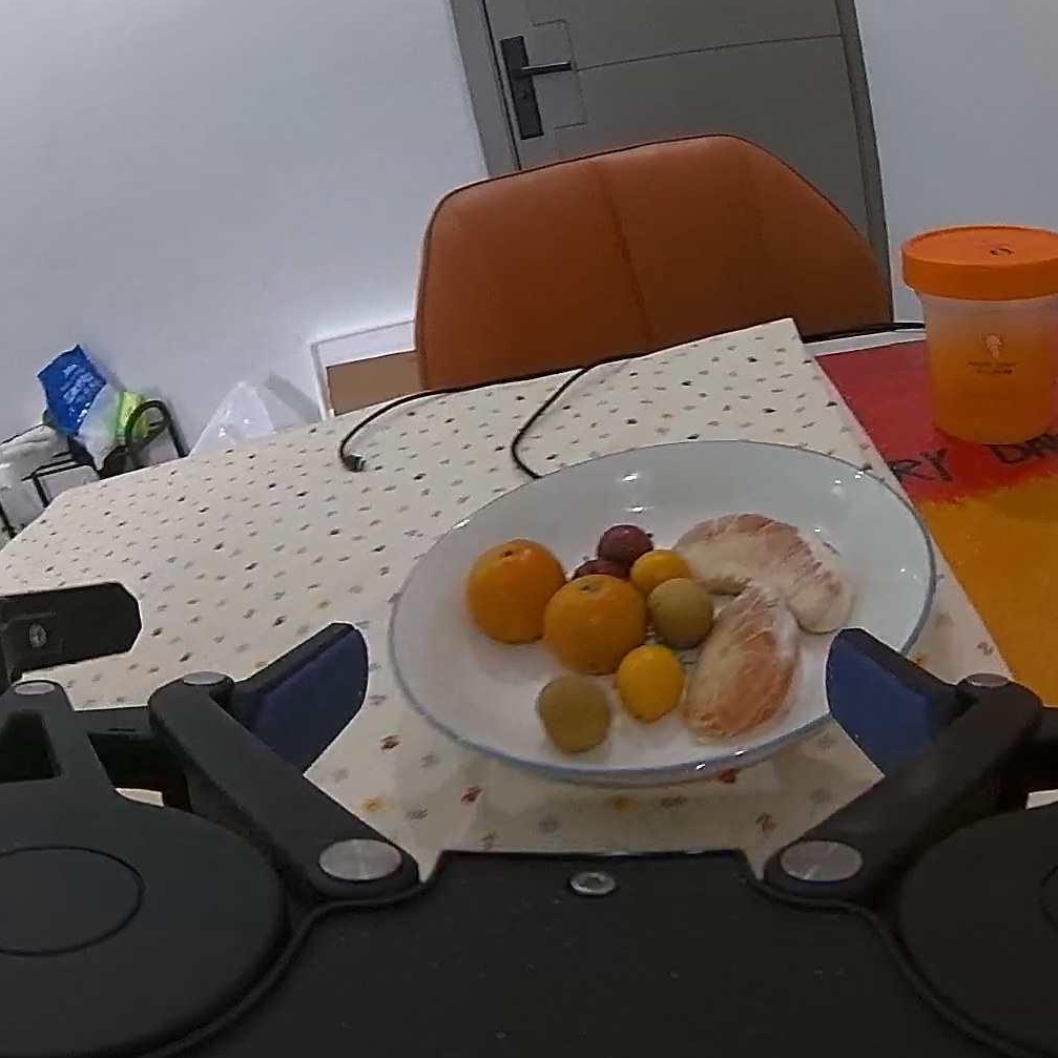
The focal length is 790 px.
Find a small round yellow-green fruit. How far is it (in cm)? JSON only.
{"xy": [573, 708], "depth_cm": 24.8}
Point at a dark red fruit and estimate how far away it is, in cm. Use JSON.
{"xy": [625, 542], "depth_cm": 32.8}
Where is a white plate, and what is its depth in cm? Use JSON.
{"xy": [468, 684], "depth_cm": 28.1}
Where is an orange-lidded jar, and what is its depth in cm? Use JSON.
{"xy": [993, 286], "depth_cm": 34.8}
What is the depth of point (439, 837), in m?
0.23
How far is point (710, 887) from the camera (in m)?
0.05
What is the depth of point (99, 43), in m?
1.48
